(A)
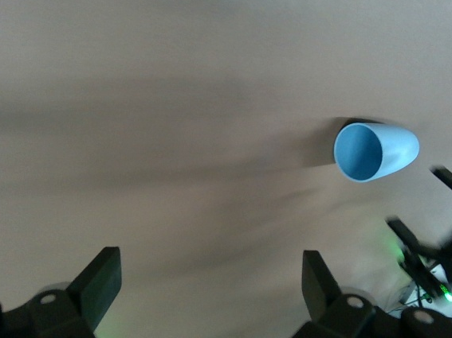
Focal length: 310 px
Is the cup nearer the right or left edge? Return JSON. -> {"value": "right"}
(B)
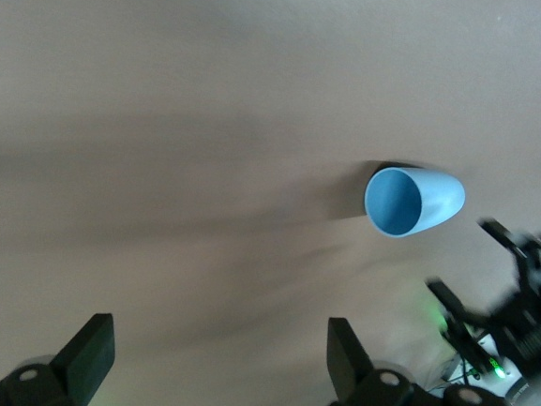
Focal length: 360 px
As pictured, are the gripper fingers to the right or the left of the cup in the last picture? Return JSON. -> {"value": "left"}
